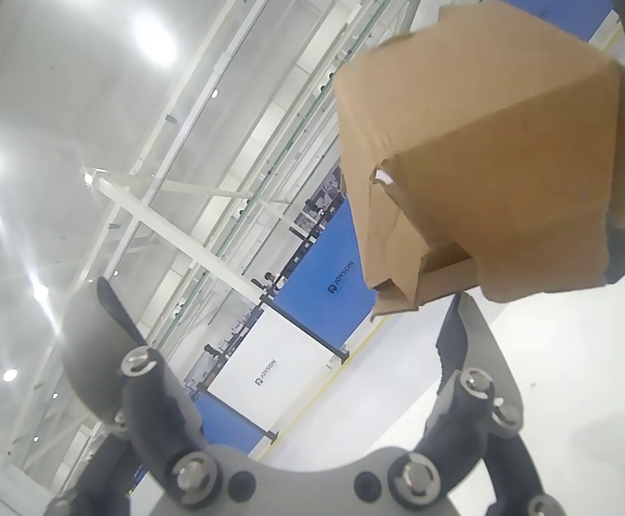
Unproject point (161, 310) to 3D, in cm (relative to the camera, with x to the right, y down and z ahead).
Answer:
(-291.8, 99.8, 557.1)

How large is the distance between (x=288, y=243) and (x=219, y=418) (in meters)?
3.13

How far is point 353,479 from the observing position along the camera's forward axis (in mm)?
57

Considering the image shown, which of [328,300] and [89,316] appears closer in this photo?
[89,316]

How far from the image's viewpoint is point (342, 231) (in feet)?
10.64

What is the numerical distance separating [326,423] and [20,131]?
4.60 metres

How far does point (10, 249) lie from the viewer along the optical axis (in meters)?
3.70

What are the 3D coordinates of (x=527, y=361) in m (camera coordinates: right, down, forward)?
(0.340, 0.163, 0.449)

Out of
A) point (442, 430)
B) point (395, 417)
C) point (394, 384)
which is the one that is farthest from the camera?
point (394, 384)

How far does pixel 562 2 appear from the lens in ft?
8.47

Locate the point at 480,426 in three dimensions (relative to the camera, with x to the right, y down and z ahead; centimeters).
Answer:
(4.2, 4.2, 7.0)

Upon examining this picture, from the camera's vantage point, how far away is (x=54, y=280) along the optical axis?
179.73 inches

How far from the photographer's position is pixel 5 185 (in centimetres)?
331.4

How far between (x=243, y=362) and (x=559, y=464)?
357.1cm

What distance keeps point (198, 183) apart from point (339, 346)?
3.92 metres

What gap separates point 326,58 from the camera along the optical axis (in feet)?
17.43

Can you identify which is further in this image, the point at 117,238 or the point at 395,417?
the point at 117,238

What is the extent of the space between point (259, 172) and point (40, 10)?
11.821 ft

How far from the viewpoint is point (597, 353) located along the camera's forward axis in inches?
14.15

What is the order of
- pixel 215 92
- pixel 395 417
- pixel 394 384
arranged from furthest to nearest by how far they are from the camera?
pixel 215 92 > pixel 394 384 > pixel 395 417

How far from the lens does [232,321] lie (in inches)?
199.71

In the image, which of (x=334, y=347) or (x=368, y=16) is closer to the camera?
(x=334, y=347)

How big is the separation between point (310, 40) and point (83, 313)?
628.4cm
